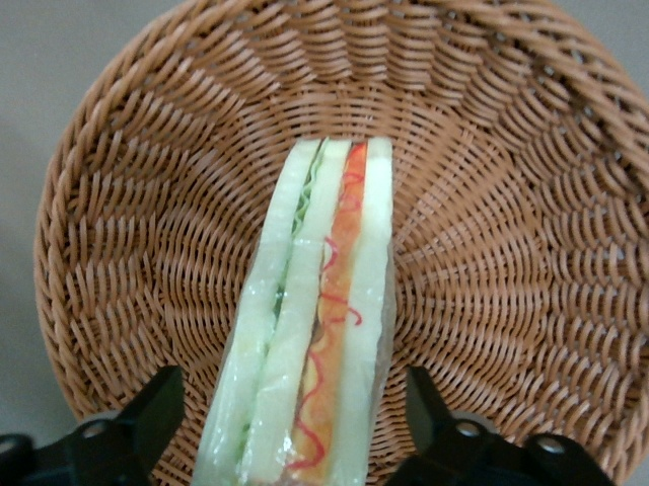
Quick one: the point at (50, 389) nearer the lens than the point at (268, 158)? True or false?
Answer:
False.
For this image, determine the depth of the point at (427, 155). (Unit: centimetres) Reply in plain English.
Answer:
The depth is 19.6cm.
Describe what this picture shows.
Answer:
A plastic-wrapped sandwich with a red and orange filling lies in a round brown wicker basket, with two black gripper fingers at the bottom edge.
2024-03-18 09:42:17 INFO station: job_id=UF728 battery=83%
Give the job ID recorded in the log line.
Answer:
The job ID is UF728.
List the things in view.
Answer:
Wicker basket, wrapped sandwich, black gripper fingers, grey surface
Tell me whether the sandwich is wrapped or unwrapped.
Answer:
The sandwich is wrapped in clear plastic.
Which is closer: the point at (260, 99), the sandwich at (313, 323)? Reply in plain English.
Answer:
The sandwich at (313, 323) is the nearer one.
